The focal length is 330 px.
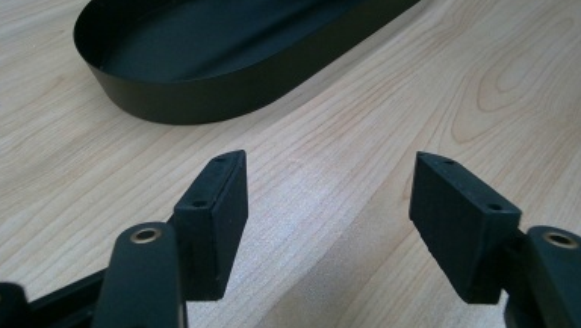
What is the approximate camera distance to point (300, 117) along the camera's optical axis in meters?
0.184

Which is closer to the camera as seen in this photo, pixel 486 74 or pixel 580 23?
pixel 486 74

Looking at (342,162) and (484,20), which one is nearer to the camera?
(342,162)

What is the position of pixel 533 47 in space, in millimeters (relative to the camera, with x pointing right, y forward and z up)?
(158, 207, 76)

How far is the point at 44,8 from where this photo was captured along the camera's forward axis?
0.288m

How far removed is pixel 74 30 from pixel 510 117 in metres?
0.251

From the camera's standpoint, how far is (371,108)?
0.605ft

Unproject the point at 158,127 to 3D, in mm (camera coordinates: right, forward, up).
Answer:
(-75, 188, 21)

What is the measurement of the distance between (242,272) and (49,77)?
200 mm

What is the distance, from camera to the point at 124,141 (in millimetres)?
183

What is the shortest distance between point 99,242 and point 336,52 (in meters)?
0.169

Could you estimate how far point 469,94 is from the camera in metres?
0.185

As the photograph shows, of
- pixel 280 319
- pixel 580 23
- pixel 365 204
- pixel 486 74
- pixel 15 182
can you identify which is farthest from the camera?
pixel 580 23

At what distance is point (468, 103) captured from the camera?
18.1 centimetres

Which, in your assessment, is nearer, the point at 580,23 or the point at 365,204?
the point at 365,204

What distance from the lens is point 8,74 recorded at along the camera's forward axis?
0.229 metres

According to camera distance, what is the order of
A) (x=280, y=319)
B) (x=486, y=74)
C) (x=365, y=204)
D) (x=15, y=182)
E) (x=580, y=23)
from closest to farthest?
(x=280, y=319), (x=365, y=204), (x=15, y=182), (x=486, y=74), (x=580, y=23)

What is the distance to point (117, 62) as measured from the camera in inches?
8.74

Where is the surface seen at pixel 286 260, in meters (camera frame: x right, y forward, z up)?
(-0.001, 0.135, -0.040)

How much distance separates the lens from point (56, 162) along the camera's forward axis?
0.177 m

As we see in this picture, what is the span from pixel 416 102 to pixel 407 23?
0.275 feet

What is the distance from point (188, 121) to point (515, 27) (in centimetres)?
22.8

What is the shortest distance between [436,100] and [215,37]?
15.6cm
